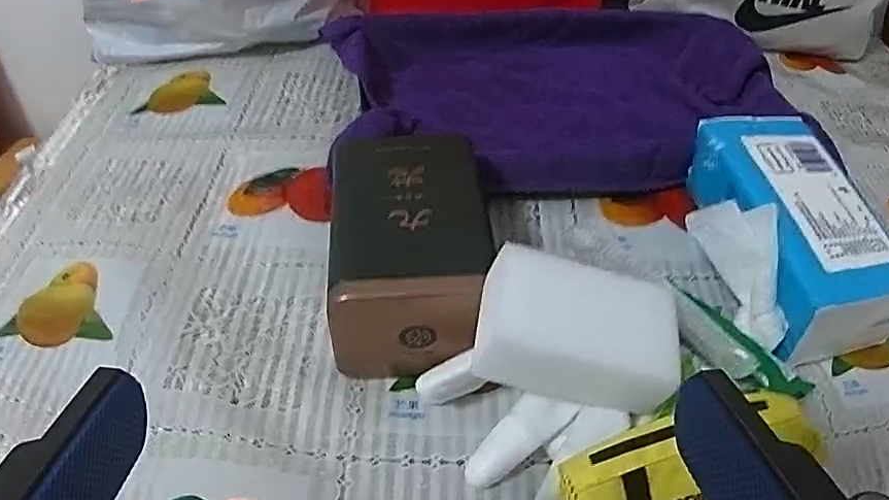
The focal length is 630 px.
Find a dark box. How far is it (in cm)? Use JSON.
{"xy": [408, 252], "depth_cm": 29.1}
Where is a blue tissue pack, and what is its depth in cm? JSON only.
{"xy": [805, 231], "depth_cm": 29.7}
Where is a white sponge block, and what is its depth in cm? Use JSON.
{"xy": [573, 329], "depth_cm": 23.6}
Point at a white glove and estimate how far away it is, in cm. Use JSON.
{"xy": [526, 437], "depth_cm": 25.7}
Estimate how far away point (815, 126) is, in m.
0.421
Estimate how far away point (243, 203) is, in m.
0.414
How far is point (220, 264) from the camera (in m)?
0.371
